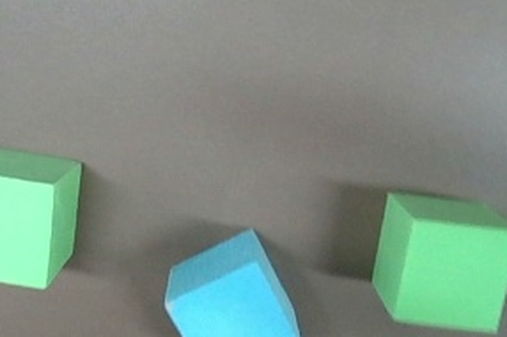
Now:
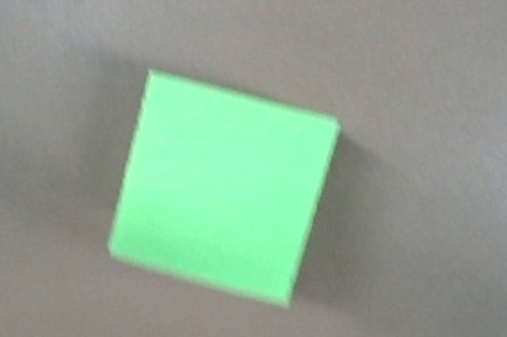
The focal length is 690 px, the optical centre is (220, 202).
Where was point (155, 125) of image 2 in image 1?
[416, 246]
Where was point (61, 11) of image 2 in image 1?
[310, 160]
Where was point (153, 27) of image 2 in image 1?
[370, 162]
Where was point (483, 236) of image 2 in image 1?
out of view
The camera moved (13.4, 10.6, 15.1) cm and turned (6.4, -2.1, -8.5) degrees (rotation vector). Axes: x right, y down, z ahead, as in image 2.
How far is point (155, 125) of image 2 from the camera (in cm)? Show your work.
In image 1: (416, 246)
Lens distortion: small
Without the rotation = (416, 246) rotated by (-6.4, 2.1, 8.5) degrees = (432, 356)
Parallax in x = 432 - 155 = 277 px
Pixels from centre = 432 - 220 = 212 px
Depth = (focal length * move right - pixels from centre * move ahead) / parallax = (690 * 13.4 - 212 * 15.1) / 277 = (9246 - 3201.2) / 277 = 6044.8 / 277 = 21.8 cm
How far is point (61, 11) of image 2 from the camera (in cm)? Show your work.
In image 1: (310, 160)
Lens distortion: small
Without the rotation = (310, 160) rotated by (-6.4, 2.1, 8.5) degrees = (335, 253)
Parallax in x = 335 - 61 = 274 px
Pixels from centre = 335 - 220 = 115 px
Depth = (focal length * move right - pixels from centre * move ahead) / parallax = (690 * 13.4 - 115 * 15.1) / 274 = (9246 - 1736.5) / 274 = 7509.5 / 274 = 27.4 cm
